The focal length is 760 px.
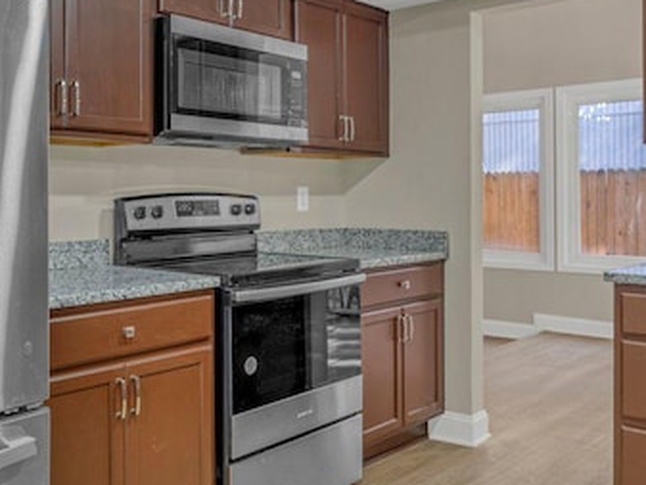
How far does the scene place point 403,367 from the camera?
3.55 meters

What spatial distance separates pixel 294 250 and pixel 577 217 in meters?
3.65

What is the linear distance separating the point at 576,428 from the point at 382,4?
2.38 meters

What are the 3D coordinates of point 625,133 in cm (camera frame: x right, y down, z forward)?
(242, -88, 637)

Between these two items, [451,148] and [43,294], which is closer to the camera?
[43,294]

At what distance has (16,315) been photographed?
159 cm

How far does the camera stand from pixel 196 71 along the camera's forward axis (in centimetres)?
281

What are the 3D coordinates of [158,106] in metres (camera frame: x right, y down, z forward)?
(-0.61, -0.50, 2.74)

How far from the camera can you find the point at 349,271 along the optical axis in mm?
3069

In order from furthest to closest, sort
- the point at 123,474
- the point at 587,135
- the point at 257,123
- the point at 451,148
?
1. the point at 587,135
2. the point at 451,148
3. the point at 257,123
4. the point at 123,474

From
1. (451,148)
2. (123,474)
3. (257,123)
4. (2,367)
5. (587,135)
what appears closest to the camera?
(2,367)

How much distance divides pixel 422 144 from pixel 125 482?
89.4 inches

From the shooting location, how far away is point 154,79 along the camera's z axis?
2.72 m

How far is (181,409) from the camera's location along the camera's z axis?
8.05 feet

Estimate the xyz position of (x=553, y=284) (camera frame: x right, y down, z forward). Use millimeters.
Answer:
(1939, 357, 6688)

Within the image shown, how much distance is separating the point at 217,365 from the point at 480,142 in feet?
5.99

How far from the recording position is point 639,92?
20.0ft

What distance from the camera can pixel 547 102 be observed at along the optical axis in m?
6.67

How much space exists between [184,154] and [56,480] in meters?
1.55

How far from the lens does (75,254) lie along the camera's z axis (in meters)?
2.74

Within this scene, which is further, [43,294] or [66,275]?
[66,275]

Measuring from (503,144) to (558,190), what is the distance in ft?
2.24
